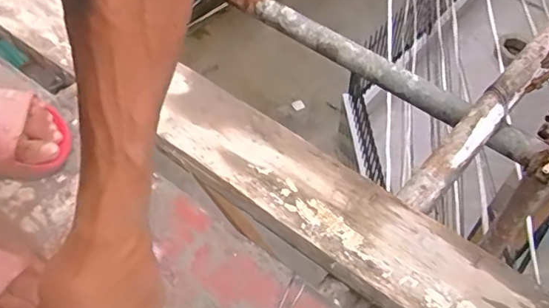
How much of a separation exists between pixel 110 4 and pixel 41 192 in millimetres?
424

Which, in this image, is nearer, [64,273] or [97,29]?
[97,29]

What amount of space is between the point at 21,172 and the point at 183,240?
21.1 centimetres

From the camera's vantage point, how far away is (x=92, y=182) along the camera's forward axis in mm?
275

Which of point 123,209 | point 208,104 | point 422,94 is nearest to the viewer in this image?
point 123,209

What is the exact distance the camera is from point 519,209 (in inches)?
39.19

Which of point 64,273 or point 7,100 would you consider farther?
point 7,100

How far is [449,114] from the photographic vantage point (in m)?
0.83

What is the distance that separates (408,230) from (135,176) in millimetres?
387

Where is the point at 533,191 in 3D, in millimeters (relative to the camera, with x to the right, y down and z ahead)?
(469, 68, 915)

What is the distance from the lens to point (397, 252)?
0.57 meters

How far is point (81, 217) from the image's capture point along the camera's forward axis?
0.28m

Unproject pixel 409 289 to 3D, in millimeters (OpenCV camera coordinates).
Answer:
(143, 143, 538)

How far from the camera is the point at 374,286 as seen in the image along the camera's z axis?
542 mm

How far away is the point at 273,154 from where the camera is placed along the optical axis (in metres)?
0.65

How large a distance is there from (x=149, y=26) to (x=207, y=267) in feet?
1.11

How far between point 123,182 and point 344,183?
1.261 feet

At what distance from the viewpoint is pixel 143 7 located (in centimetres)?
24.7

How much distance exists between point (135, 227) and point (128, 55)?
97 mm

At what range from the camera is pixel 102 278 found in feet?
0.96

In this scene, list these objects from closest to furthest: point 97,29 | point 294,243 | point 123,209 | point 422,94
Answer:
point 97,29 < point 123,209 < point 294,243 < point 422,94

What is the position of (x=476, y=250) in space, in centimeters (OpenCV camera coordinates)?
(22.7, 10.9, 56.9)
